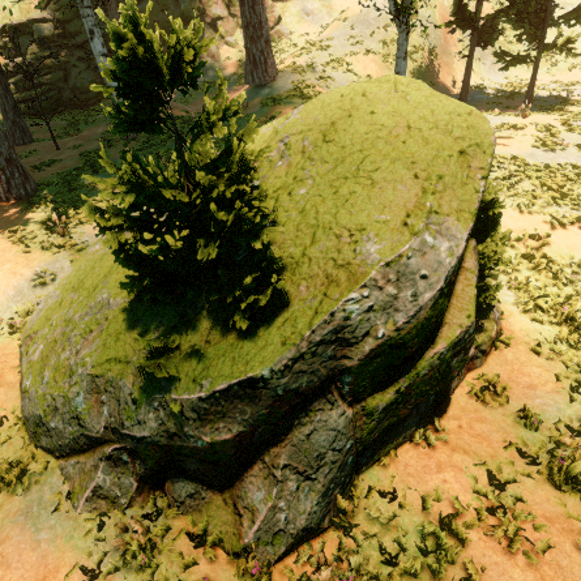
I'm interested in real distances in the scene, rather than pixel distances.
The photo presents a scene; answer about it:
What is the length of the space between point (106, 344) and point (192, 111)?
75.2ft

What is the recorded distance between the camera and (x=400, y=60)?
13.9 m

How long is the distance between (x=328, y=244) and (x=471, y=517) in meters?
4.66

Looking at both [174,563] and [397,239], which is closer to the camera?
[397,239]

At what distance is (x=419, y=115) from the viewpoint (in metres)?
7.00

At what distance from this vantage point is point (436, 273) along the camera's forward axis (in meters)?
5.53

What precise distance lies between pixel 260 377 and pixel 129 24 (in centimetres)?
427

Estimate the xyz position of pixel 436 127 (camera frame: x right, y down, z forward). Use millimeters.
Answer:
(2258, -2542, 6727)

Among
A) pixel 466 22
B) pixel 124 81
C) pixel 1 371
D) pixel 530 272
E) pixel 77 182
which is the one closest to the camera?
pixel 124 81

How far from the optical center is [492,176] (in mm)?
13587

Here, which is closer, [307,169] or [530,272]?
[307,169]

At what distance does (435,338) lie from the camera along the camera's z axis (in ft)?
21.0

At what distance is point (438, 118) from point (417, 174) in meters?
1.33

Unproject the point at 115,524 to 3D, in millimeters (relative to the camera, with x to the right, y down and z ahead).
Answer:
(-2789, 3713, 6403)

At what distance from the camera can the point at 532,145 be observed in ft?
51.8

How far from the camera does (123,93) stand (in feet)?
15.7

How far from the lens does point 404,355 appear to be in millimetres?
5928

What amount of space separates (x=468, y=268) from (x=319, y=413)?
3.49 m

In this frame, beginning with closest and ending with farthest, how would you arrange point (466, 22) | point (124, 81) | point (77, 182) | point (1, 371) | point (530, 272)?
point (124, 81), point (1, 371), point (530, 272), point (77, 182), point (466, 22)

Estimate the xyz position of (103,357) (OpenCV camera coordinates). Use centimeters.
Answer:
(-313, 111, 676)

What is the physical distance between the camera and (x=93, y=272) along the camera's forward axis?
8990 millimetres

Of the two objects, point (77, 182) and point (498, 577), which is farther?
point (77, 182)

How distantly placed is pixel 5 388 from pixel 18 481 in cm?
249
